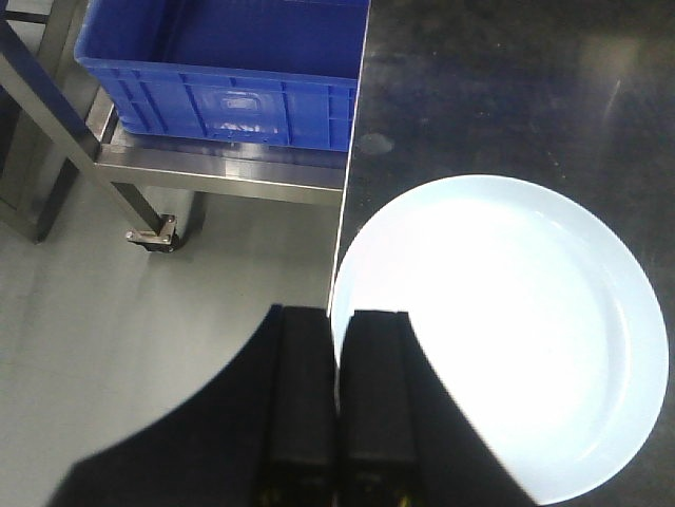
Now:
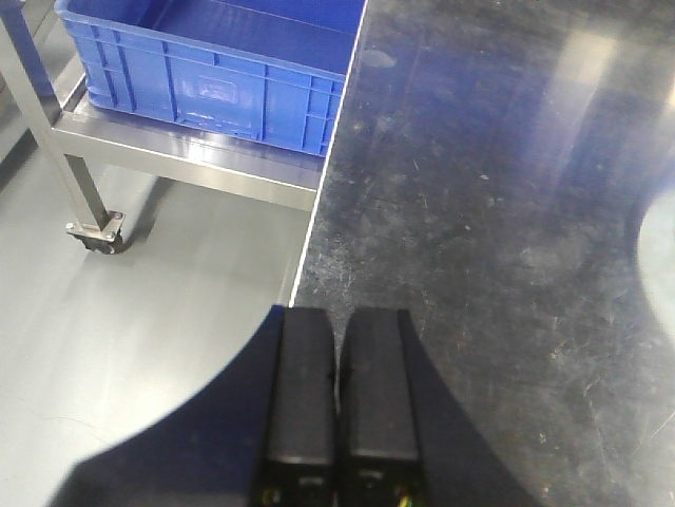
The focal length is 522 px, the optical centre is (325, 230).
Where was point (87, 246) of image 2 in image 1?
[147, 249]
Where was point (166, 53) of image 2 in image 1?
[185, 82]
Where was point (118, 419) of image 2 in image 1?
hidden
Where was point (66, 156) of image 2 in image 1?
[113, 183]
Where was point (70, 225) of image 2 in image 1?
[129, 234]
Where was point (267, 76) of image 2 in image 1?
[284, 90]
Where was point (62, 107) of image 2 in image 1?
[100, 140]
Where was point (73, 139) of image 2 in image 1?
[116, 170]
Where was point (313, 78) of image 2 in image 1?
[330, 87]
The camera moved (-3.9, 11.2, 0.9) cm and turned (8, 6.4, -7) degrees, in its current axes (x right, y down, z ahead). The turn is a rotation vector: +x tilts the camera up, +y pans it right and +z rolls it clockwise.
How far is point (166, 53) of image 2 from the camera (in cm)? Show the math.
Same point in image 1: (185, 82)
Lens distortion: small
Corrected for the turn = (185, 82) rotated by (-8, -6.4, 7) degrees = (141, 135)
Disparity in y = 135 - 53 = 82 px
Pixels from centre = 135 - 230 = -95 px
Depth = (focal length × move down - pixels from centre × move ahead) / disparity = (522 × 11.2 - (-95) × 0.9) / 82 = (5846.4 - (-85.5)) / 82 = 5931.9 / 82 = 72.3 cm
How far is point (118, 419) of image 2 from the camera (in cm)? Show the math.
Same point in image 1: hidden, so can't triangulate
Depth ≈ 102.0 cm
